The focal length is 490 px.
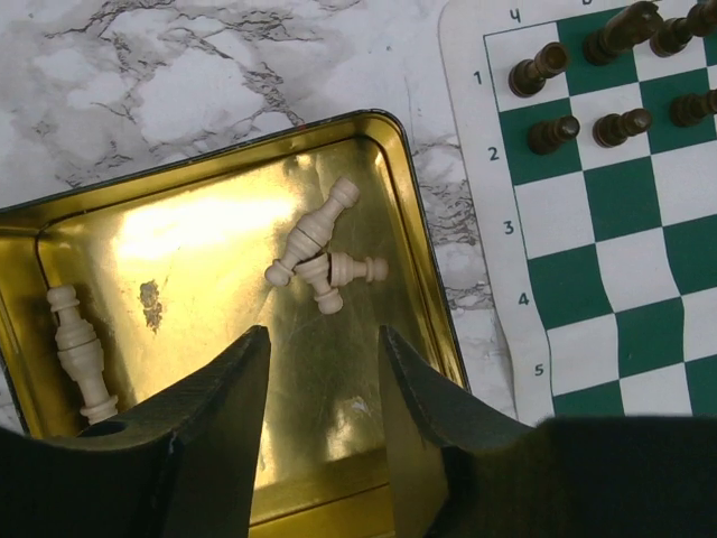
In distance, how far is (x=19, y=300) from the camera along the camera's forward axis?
19.4 centimetres

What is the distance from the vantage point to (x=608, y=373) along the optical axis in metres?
0.253

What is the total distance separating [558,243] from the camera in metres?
0.246

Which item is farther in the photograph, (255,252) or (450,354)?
(255,252)

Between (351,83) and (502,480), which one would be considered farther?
(351,83)

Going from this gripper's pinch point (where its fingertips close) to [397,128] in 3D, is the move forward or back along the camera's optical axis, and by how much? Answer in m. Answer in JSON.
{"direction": "forward", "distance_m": 0.034}

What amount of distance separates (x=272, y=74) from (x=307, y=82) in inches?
0.66

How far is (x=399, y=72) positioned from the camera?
0.235 metres

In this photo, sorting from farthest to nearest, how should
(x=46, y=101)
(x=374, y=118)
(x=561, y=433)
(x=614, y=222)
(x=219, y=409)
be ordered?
(x=614, y=222) → (x=46, y=101) → (x=374, y=118) → (x=219, y=409) → (x=561, y=433)

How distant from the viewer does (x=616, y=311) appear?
0.822 ft

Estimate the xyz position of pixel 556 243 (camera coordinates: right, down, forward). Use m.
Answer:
(0.099, -0.013, 0.246)

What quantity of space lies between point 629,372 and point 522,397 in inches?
2.30

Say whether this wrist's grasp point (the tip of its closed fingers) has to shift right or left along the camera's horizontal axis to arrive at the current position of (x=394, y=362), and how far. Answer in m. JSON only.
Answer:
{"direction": "right", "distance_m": 0.019}

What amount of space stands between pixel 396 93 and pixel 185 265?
130 mm

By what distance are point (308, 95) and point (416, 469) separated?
0.198 m

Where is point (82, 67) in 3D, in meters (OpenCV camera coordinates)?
(-0.128, -0.093, 0.221)

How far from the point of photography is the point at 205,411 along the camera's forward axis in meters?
0.081

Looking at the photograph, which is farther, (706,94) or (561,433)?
(706,94)

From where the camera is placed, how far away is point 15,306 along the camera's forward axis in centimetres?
19.1

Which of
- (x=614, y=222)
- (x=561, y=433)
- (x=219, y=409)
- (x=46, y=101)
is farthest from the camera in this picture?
(x=614, y=222)

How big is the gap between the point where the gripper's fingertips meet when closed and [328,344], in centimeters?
8.9

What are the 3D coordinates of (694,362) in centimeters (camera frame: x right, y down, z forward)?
(17.7, 4.9, 25.7)

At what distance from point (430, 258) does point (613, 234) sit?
11.8cm

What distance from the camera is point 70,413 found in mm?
209

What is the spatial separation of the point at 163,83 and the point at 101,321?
115 millimetres

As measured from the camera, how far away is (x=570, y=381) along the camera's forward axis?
0.251 meters

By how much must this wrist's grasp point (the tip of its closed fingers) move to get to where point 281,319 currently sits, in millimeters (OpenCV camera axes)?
(-26, 4, 85)
